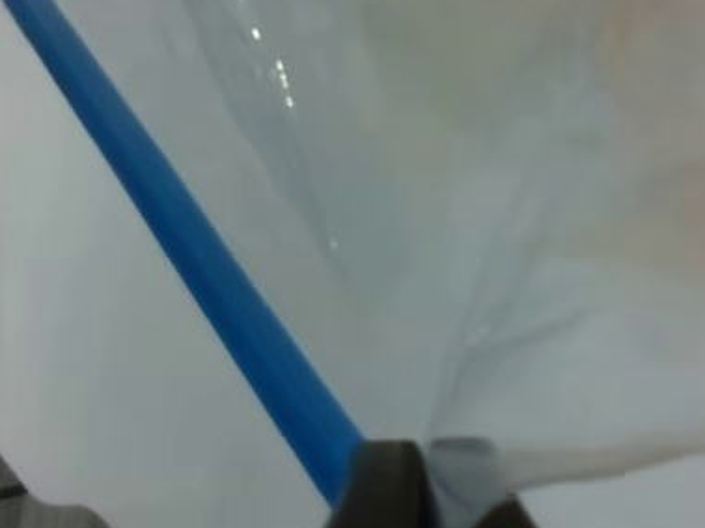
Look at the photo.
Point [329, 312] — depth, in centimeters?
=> Its depth is about 32.4 centimeters.
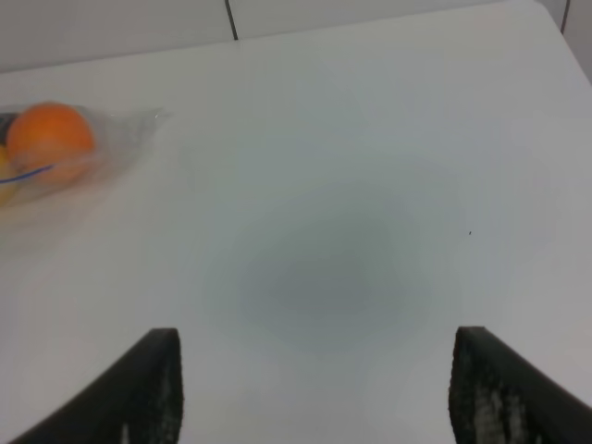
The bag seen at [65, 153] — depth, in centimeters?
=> Its depth is about 52.5 centimeters.
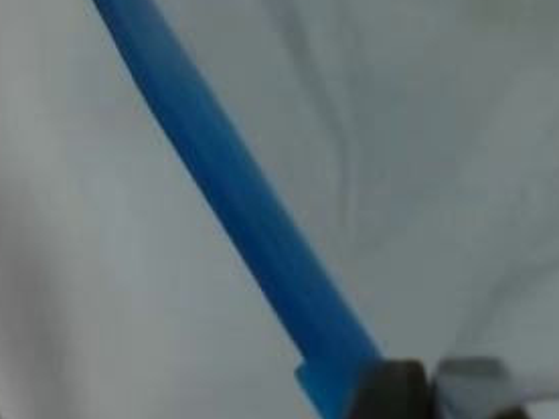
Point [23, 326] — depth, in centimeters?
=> Its depth is about 58.4 centimeters.
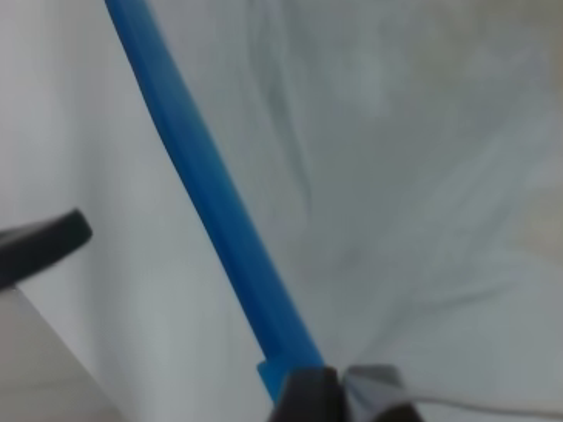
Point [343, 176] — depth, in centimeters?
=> Its depth is about 35.9 centimeters.
